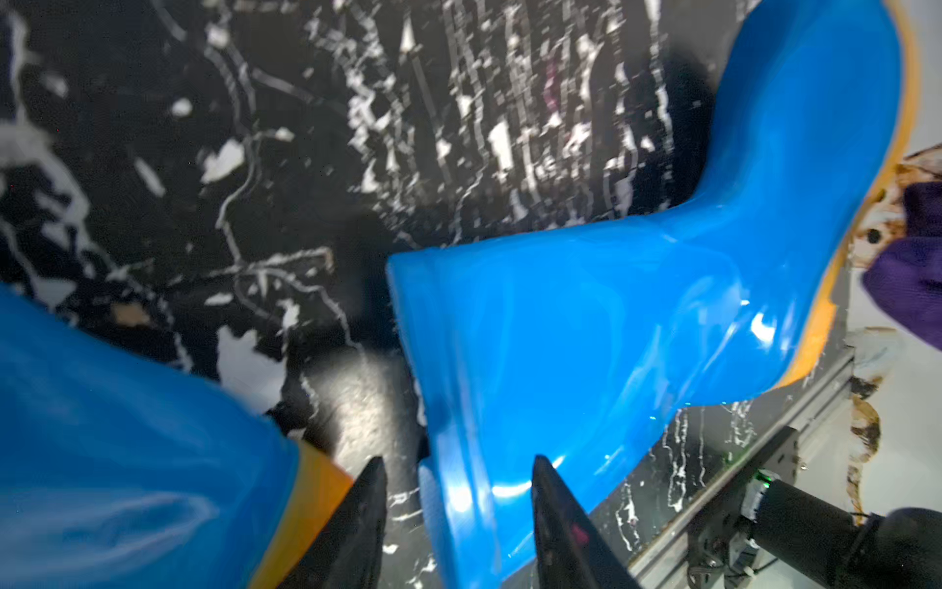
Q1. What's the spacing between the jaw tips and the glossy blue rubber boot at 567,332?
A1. Roughly 71mm.

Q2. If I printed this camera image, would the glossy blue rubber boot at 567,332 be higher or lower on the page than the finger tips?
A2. Higher.

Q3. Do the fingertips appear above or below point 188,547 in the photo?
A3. Above.

